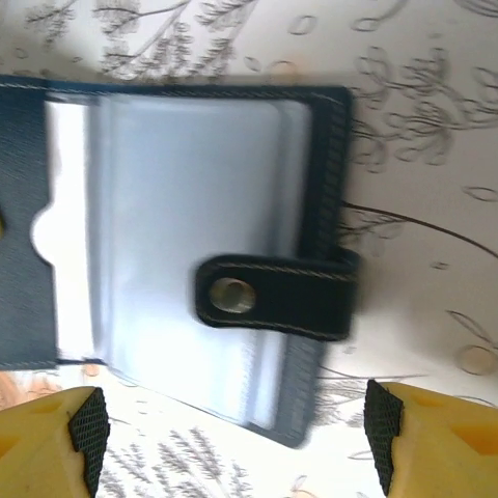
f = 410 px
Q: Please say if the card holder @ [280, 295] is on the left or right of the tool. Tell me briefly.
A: Right, judging by the image.
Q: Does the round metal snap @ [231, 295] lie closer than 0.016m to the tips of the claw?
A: No
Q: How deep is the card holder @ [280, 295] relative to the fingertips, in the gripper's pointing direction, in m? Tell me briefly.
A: 0.018m or so.
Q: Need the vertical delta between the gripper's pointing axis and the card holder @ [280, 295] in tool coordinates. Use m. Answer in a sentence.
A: It's 0.018m up.
